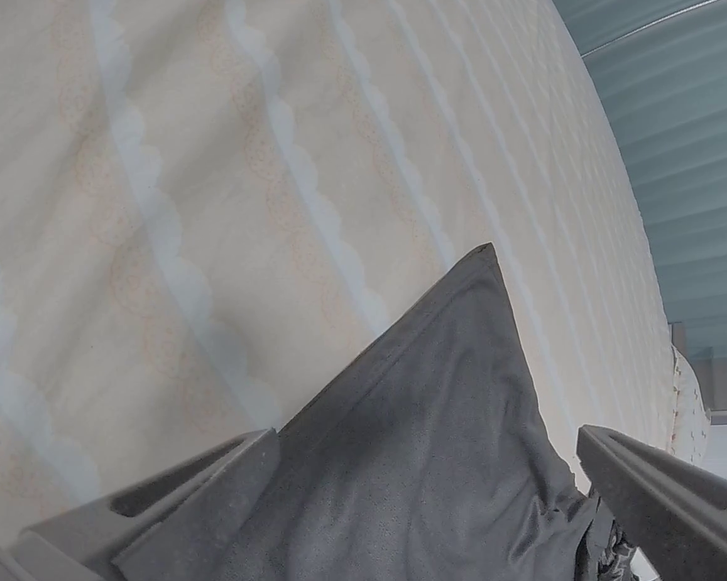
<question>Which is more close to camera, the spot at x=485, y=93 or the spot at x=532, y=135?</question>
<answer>spot at x=485, y=93</answer>
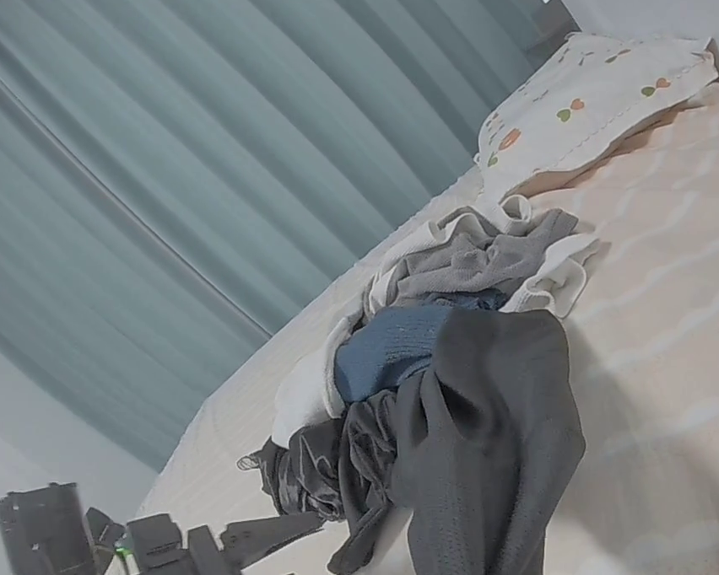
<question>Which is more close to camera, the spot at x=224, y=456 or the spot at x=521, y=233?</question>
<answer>spot at x=521, y=233</answer>
